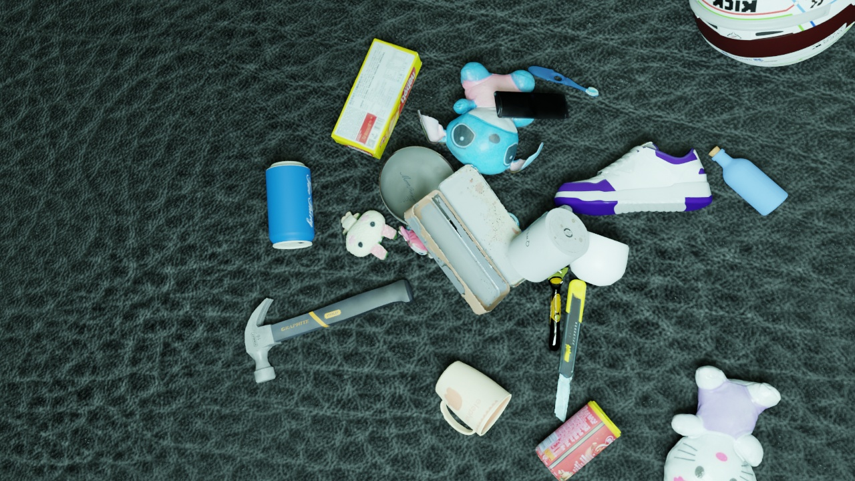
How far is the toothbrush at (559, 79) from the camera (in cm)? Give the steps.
Edge pixels: (528, 67), (599, 93)
Real size parallel to the image plane ≈ 13.2 cm
Size in the image = sqrt((599 - 528)^2 + (93 - 67)^2) = 76 px
Focal length ≈ 610 px
Depth = focal length * real size / size in the image = 610 * 13.2 / 76 = 105.9 cm
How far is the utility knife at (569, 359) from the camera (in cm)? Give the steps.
Edge pixels: (578, 279), (560, 421)
Real size parallel to the image plane ≈ 23.6 cm
Size in the image = sqrt((578 - 560)^2 + (421 - 279)^2) = 143 px
Depth = focal length * real size / size in the image = 610 * 23.6 / 143 = 100.7 cm
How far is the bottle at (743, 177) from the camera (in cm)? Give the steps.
Edge pixels: (712, 149), (777, 207)
Real size parallel to the image plane ≈ 14.0 cm
Size in the image = sqrt((777 - 712)^2 + (207 - 149)^2) = 87 px
Depth = focal length * real size / size in the image = 610 * 14.0 / 87 = 98.2 cm
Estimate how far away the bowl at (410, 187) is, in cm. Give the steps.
Edge pixels: (442, 156), (389, 212)
Real size parallel to the image plane ≈ 13.3 cm
Size in the image = sqrt((442 - 389)^2 + (212 - 156)^2) = 77 px
Depth = focal length * real size / size in the image = 610 * 13.3 / 77 = 105.4 cm
